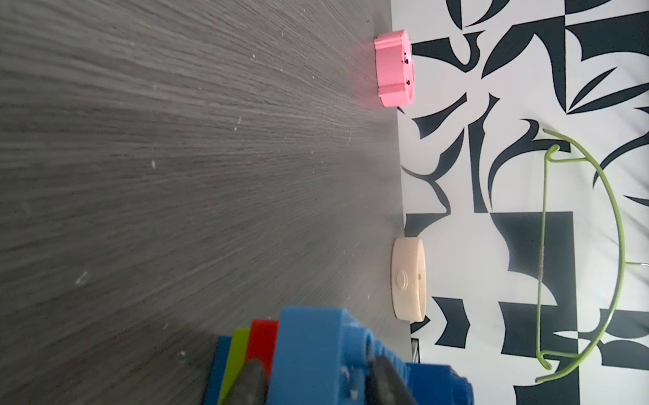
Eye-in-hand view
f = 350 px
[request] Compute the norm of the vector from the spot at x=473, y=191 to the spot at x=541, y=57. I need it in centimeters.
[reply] 25.3 cm
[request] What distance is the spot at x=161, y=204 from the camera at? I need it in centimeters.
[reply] That's 12.8 cm.
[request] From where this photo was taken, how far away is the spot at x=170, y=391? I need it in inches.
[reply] I'd say 5.2 in.
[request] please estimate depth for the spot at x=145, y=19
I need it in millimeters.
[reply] Roughly 122 mm from the viewpoint.
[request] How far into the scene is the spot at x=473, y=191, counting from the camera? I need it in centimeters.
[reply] It's about 69.7 cm away.
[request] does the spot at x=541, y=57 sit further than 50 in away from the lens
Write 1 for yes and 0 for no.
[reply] 0
